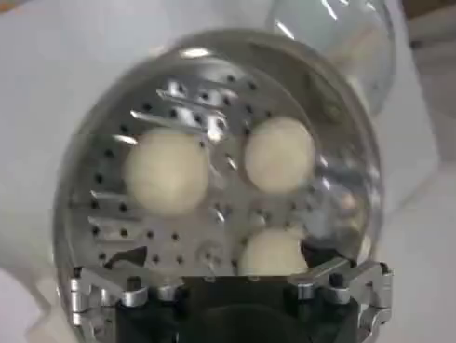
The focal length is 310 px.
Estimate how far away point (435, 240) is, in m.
0.537
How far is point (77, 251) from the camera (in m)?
0.266
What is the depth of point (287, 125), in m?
0.298
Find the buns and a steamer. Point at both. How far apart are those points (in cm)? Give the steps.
Buns: pixel (168, 170), depth ~ 23.9 cm
Steamer: pixel (79, 214), depth ~ 26.2 cm
Difference in the image plane ~ 8.8 cm
Depth difference = 26.2 - 23.9 = 2.3 cm
Distance = sqrt(difference in the image plane**2 + depth difference**2) = sqrt(8.8**2 + 2.3**2) = 9.1 cm
